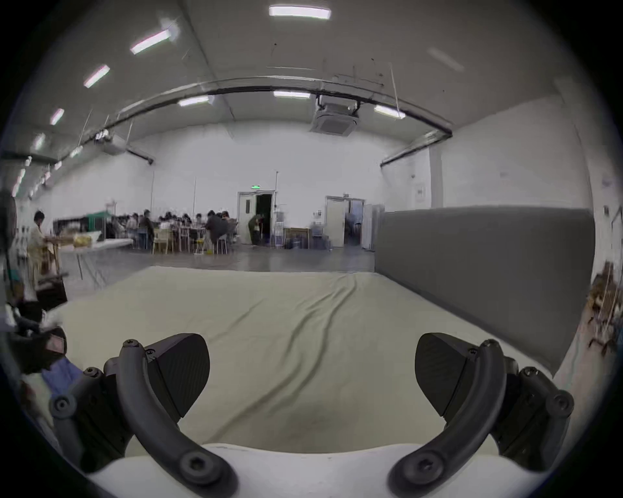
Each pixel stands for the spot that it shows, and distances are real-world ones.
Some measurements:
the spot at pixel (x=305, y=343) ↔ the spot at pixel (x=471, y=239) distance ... 783mm
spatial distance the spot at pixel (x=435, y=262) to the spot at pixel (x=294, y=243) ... 6019mm
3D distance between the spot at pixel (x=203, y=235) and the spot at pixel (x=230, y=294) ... 4914mm
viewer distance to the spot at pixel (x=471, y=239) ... 592mm
